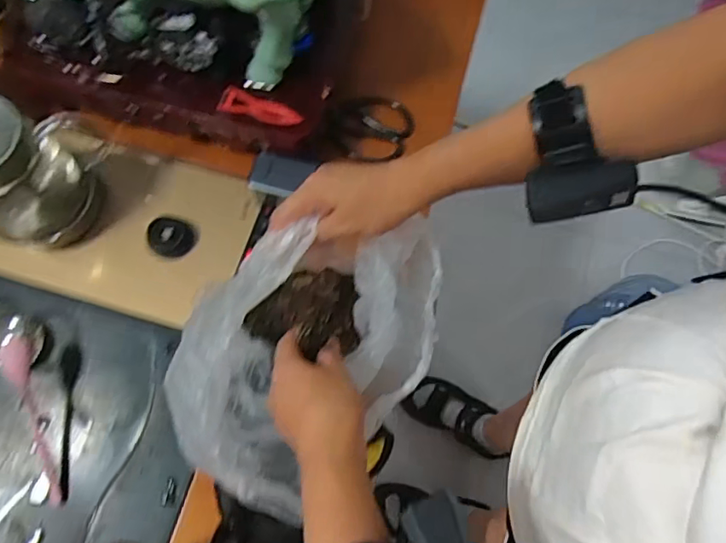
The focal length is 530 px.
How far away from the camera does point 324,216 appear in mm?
416

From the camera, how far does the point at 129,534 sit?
0.55 metres

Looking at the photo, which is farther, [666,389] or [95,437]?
[95,437]

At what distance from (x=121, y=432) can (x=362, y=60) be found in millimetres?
549

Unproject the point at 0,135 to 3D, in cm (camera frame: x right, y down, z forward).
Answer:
(-36.0, -13.6, 52.1)

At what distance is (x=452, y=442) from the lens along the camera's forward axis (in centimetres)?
126.2

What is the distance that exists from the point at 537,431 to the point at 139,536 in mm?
416

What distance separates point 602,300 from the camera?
1.21m

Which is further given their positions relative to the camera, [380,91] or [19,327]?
[380,91]

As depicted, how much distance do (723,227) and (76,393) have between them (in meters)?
1.51

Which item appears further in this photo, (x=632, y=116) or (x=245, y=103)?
(x=245, y=103)

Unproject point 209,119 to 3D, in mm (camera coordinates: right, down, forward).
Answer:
(-178, -176, 613)

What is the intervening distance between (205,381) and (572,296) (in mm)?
1034

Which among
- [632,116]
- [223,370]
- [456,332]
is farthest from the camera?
[456,332]

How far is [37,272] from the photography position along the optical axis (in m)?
0.63

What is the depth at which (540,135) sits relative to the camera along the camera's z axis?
37.6cm

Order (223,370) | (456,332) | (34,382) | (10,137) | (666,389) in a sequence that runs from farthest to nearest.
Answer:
(456,332) > (34,382) > (10,137) > (223,370) > (666,389)

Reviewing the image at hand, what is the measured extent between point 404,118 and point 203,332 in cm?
41.3

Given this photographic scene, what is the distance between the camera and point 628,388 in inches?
12.23

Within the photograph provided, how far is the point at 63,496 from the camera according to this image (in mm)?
560

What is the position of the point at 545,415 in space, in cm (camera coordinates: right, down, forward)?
(13.3, 10.5, 39.4)

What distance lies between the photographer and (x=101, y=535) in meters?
0.55

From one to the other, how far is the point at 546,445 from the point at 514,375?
3.147ft
